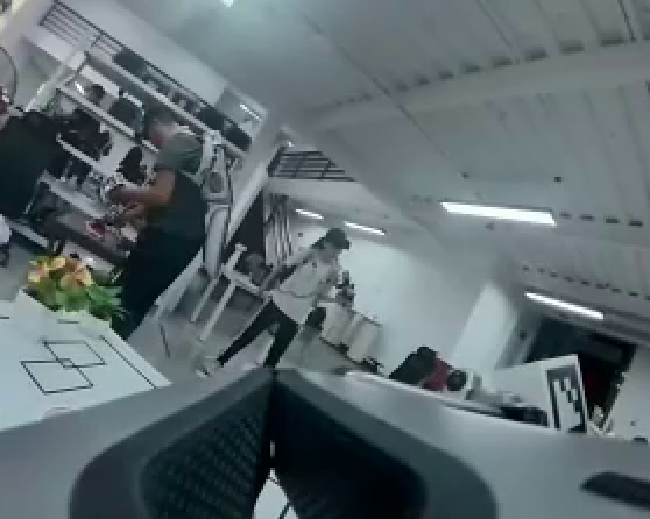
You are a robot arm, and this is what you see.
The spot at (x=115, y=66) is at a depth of 2.52 metres.
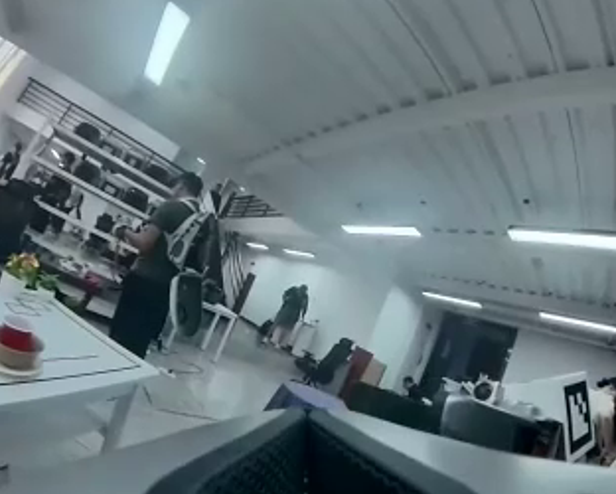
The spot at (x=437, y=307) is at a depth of 5.37 metres.
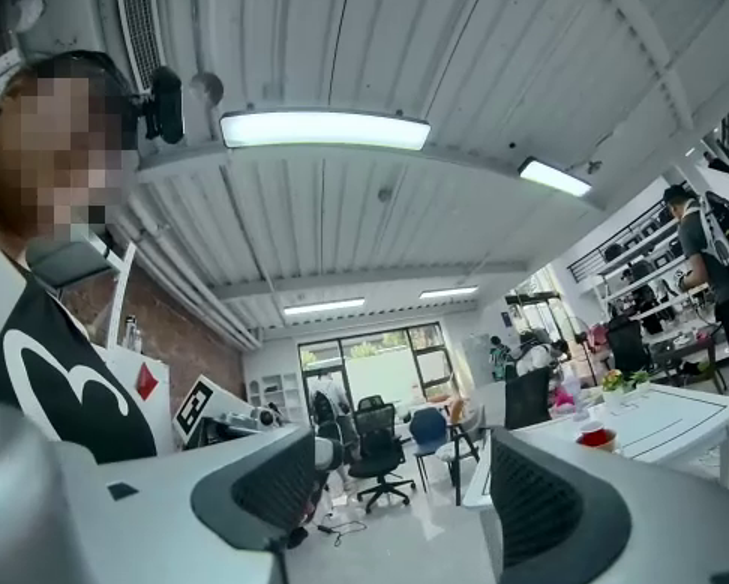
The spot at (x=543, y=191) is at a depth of 2.30 metres.
